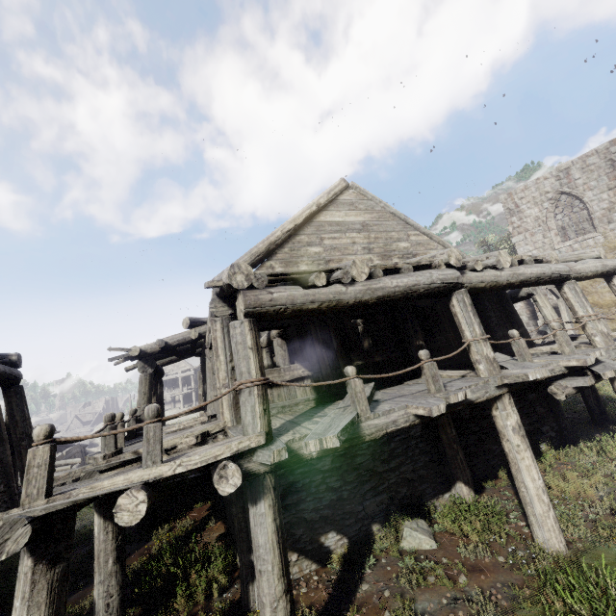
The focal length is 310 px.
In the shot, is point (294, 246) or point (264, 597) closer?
point (264, 597)

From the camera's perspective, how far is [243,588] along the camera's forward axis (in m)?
5.21

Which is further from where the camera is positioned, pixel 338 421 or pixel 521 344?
pixel 521 344

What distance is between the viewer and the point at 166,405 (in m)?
47.5

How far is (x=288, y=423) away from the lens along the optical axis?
5.25m

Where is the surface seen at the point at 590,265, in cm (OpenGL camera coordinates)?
(775, 117, -845)

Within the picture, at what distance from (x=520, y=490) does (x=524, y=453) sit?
65 cm

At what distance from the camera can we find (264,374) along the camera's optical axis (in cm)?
454

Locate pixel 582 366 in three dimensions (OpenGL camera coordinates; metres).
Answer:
(6.08, -1.29, -6.82)

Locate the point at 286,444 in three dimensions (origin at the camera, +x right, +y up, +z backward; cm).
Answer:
(-29, -182, -411)

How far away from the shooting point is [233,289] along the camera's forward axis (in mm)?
4988

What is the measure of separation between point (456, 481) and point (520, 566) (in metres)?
2.11

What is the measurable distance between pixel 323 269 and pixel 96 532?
5753 millimetres

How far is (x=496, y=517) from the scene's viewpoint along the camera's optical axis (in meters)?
5.72

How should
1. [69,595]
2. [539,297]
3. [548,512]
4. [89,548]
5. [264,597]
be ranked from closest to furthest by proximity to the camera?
[264,597] → [548,512] → [69,595] → [89,548] → [539,297]

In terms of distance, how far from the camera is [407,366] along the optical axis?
791 centimetres

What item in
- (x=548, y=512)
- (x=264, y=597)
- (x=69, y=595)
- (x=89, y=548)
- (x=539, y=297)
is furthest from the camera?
(x=539, y=297)

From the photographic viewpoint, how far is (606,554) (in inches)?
184

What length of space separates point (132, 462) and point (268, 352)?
26.8 feet

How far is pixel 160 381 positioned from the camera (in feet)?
46.4

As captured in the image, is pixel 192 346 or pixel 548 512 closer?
pixel 548 512

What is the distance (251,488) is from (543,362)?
6686 millimetres

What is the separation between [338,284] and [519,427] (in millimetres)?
4155
